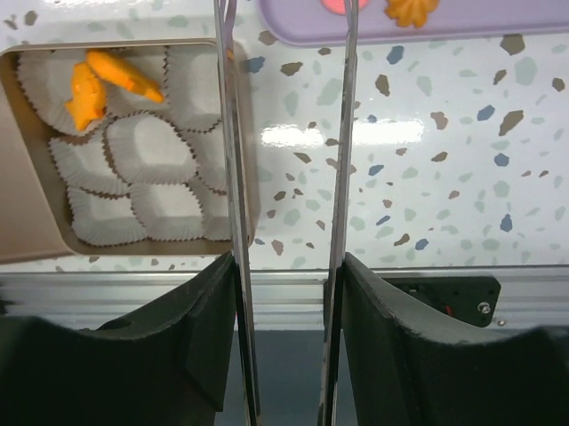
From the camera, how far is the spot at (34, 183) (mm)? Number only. 363
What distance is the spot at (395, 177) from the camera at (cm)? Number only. 34.7
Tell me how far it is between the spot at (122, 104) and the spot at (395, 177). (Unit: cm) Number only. 26.0
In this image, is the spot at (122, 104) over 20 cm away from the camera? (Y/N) Y
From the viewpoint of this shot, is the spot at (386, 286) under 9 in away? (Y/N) Y
